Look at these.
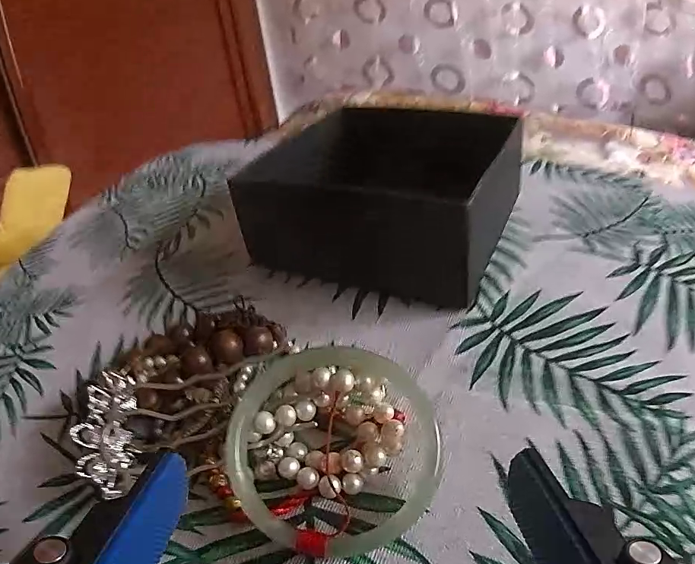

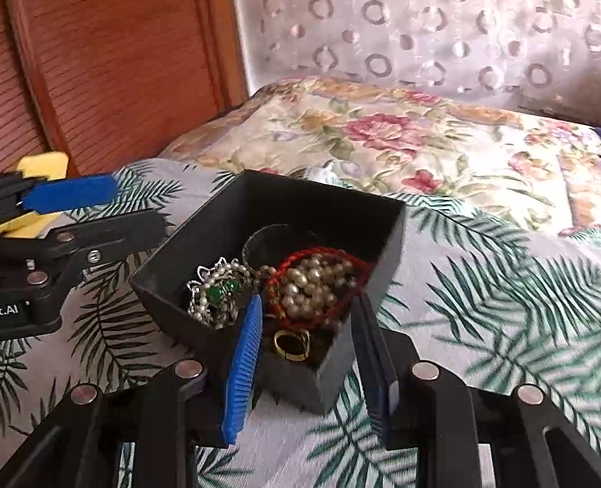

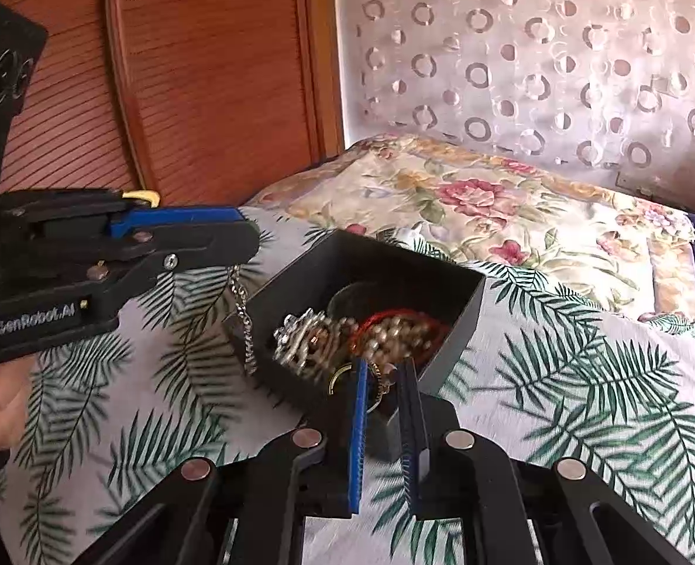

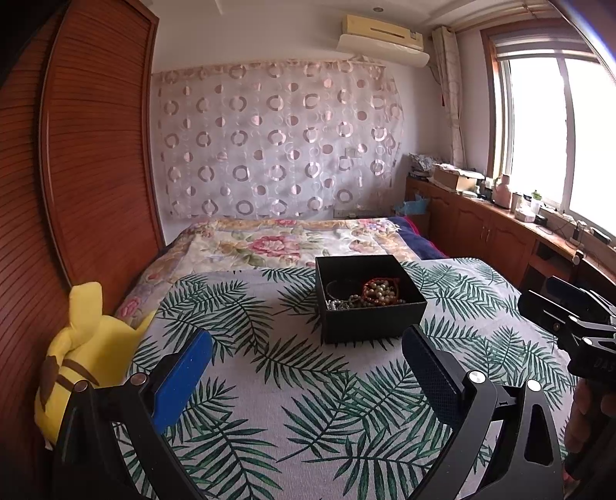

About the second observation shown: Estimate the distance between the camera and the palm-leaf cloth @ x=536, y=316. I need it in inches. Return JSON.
{"value_in": 7.8}
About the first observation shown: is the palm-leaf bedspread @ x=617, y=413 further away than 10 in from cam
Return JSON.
{"value": false}
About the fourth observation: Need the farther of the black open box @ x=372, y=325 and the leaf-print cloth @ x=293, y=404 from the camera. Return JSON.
{"value": "black open box"}
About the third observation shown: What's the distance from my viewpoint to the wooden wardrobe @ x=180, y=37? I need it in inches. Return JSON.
{"value_in": 28.6}
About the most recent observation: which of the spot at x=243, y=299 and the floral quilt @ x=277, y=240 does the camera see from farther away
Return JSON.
{"value": "floral quilt @ x=277, y=240"}
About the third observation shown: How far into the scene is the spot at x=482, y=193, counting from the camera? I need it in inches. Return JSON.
{"value_in": 41.8}
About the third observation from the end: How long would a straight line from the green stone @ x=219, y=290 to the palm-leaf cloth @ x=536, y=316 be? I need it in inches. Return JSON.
{"value_in": 8.6}
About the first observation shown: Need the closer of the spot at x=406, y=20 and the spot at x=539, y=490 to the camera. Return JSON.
{"value": "spot at x=539, y=490"}
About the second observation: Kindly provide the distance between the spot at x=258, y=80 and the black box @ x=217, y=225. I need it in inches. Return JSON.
{"value_in": 88.7}
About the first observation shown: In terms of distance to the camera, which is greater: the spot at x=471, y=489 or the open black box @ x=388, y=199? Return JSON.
{"value": "open black box @ x=388, y=199"}
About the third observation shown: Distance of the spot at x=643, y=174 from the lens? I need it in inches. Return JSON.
{"value_in": 53.7}
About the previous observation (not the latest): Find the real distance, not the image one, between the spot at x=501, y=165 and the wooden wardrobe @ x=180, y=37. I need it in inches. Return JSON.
{"value_in": 45.9}
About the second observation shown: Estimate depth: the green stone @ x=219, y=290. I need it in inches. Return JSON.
{"value_in": 9.1}
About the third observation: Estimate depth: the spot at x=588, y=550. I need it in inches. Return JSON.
{"value_in": 1.5}
